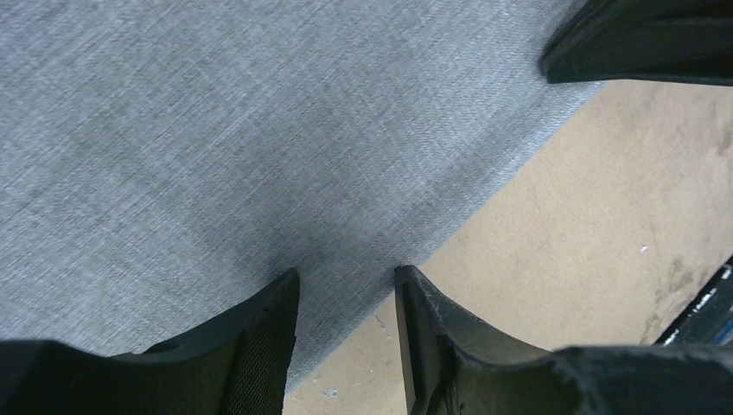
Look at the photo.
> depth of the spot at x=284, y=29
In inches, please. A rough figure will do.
5 in
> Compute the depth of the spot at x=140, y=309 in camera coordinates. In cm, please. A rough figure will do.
13 cm
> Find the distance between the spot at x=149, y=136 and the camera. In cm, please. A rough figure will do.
11 cm
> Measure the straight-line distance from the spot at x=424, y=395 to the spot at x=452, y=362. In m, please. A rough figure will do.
0.04 m
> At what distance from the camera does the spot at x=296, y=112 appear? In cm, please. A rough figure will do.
13 cm
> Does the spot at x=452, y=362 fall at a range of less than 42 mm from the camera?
no
